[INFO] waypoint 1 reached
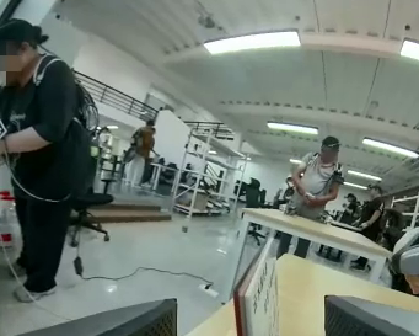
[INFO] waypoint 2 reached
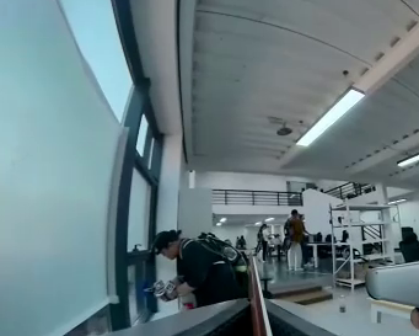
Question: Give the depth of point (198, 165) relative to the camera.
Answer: 3.82 m

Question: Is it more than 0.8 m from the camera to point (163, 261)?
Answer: yep

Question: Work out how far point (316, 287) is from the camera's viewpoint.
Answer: 2.64 m

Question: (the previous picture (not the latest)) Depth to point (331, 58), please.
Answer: 2.08 m

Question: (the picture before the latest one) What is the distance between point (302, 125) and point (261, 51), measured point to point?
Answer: 1.92 m

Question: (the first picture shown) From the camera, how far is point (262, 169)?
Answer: 5.91 m

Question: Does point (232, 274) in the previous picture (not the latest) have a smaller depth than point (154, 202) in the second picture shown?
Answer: yep

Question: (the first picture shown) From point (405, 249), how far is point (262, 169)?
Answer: 5.99 m

